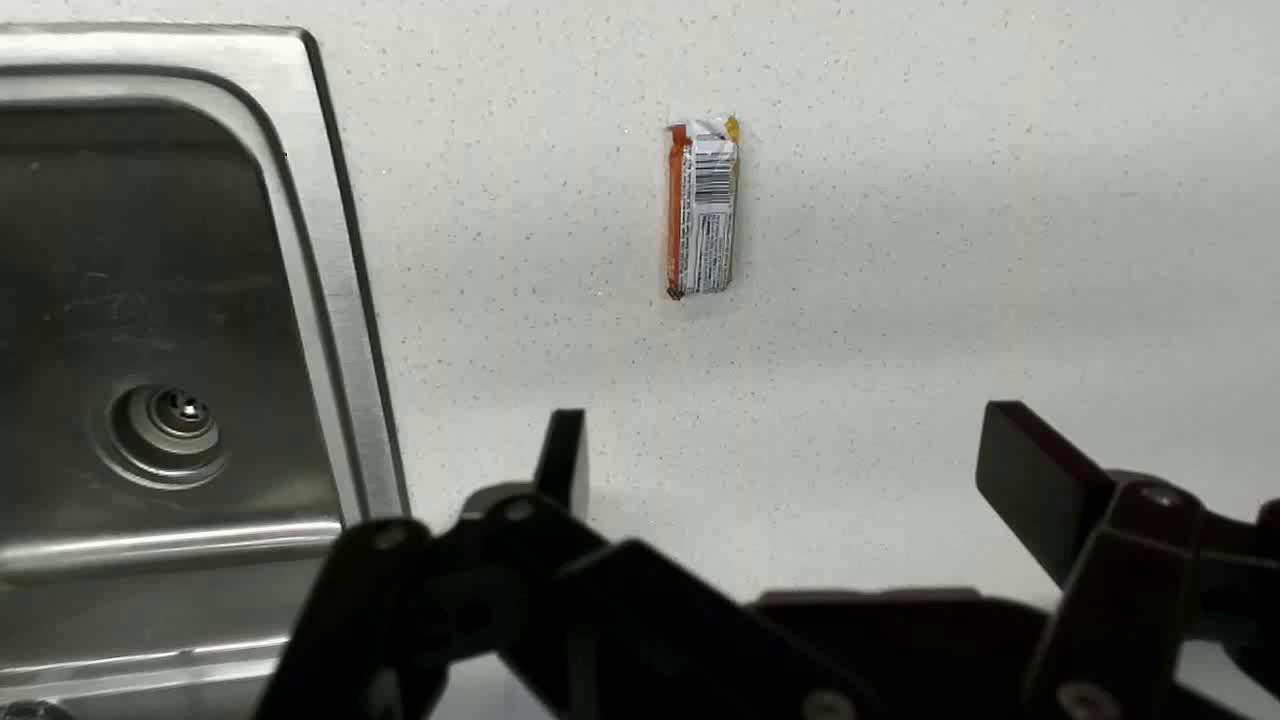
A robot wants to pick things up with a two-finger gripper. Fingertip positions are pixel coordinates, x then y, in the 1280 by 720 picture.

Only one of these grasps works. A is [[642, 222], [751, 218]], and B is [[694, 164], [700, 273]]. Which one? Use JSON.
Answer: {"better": "A", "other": "too_narrow"}

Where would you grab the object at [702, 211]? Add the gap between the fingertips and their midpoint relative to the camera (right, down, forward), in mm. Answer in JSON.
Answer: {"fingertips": [[652, 210], [743, 207]], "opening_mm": 62, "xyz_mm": [36, -101, 484]}

